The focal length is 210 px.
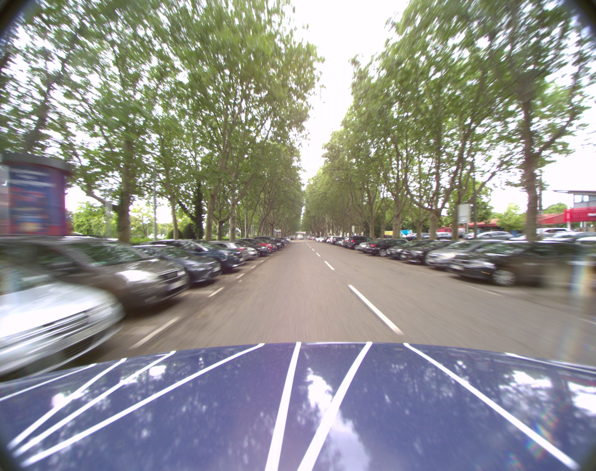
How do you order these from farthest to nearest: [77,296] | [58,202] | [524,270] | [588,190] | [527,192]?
[588,190], [527,192], [58,202], [524,270], [77,296]

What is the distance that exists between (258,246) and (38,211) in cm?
1163

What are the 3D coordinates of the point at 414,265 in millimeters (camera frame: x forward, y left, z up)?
(12105, -6661, -1617)

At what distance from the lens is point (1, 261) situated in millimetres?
3960

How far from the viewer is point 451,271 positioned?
23.8 ft

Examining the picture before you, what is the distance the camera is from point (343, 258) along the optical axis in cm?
1532

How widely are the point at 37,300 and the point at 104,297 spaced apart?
3.50ft

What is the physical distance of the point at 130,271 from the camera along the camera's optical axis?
4.58m

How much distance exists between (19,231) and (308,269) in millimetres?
9841

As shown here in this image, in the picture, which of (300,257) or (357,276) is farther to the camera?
(300,257)

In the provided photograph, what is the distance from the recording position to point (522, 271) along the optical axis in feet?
20.7

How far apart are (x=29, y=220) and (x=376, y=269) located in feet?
41.3

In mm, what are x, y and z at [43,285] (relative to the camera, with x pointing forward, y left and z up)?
(3883, 4748, -888)

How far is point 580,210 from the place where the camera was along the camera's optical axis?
1188 inches

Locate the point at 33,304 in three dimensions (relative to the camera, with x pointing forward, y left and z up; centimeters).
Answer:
(277, 352, -89)

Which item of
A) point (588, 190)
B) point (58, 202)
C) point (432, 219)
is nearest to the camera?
point (58, 202)

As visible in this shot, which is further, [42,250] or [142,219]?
[142,219]

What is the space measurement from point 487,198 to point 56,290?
61.5 meters

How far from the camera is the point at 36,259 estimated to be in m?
4.02

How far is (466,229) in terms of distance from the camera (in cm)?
5130

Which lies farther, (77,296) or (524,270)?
(524,270)

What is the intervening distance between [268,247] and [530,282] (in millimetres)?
15962

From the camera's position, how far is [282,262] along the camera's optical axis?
13.7m
